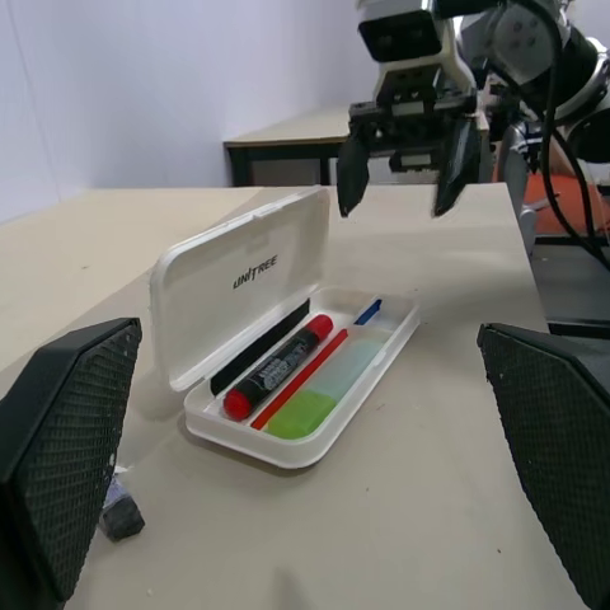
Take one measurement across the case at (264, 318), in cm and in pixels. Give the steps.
True span ≈ 12.4 cm
Endpoints: (199, 236), (347, 423)
Apparent span = sqrt((347 - 199)^2 + (423 - 236)^2) = 238 px
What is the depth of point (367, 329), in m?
0.351
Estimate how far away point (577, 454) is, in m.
0.071
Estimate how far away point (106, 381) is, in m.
0.084
